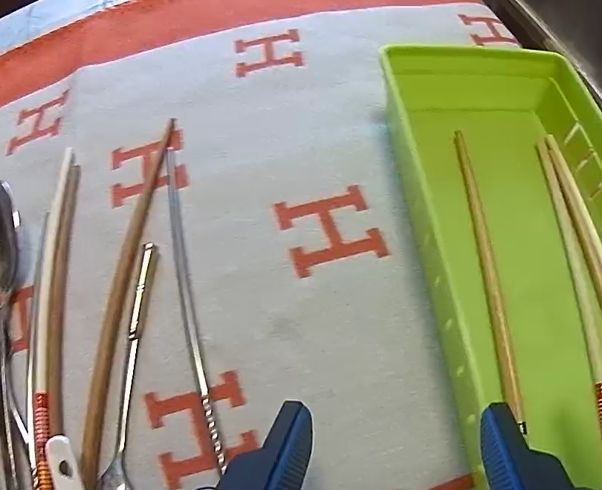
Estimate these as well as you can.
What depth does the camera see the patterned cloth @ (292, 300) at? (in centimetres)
21.0 cm
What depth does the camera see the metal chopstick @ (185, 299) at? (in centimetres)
21.3 cm
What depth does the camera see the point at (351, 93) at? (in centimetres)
27.5 cm
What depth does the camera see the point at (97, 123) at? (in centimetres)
27.7 cm
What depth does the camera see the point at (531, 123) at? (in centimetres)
25.8 cm
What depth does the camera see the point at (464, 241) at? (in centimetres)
21.9 cm
